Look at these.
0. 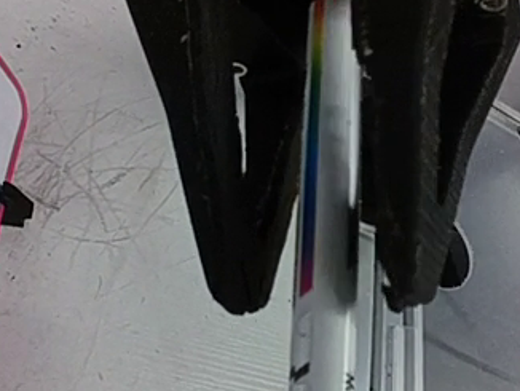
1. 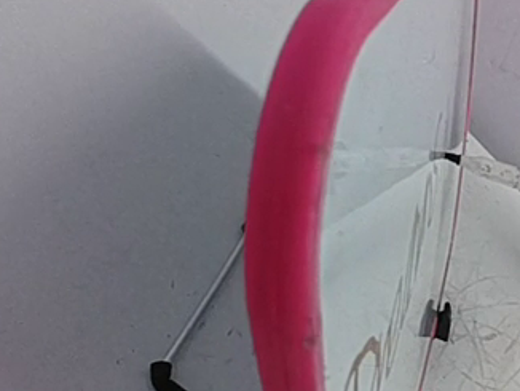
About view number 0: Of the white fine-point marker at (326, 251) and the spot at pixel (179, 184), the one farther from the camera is the spot at pixel (179, 184).
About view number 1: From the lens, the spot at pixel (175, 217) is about 36.2 cm away.
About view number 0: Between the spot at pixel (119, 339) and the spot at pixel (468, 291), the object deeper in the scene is the spot at pixel (468, 291).
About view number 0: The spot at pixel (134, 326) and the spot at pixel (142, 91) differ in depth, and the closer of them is the spot at pixel (134, 326).
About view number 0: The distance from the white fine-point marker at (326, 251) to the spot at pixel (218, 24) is 5.0 cm.
